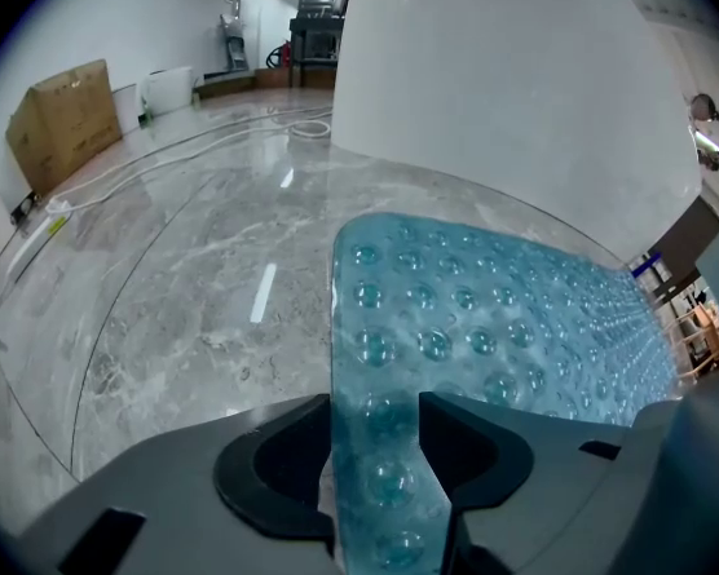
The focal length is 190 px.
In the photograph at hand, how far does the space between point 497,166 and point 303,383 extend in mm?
486

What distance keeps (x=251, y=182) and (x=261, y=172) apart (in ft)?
0.110

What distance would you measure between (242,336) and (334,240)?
0.371 ft

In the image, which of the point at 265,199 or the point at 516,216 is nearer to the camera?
the point at 265,199

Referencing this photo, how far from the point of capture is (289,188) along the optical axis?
232 millimetres

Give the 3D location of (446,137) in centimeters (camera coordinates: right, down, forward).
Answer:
(15.3, -27.5, 29.1)

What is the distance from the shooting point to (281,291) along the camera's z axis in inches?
5.69

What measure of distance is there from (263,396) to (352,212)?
0.193 meters

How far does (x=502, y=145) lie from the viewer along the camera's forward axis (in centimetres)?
28.0

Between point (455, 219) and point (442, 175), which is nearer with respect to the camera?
point (455, 219)

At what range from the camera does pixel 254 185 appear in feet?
0.756

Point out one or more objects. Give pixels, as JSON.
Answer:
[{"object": "large white rounded fixture", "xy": [508, 88]}, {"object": "mat", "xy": [508, 321]}]

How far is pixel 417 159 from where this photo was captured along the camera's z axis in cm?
33.0

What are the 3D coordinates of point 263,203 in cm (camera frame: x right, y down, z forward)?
(-11.1, -9.7, 20.8)

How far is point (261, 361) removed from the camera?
113 millimetres

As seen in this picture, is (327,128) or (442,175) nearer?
(442,175)

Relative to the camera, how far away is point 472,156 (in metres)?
0.310

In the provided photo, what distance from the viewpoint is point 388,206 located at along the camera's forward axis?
9.20 inches
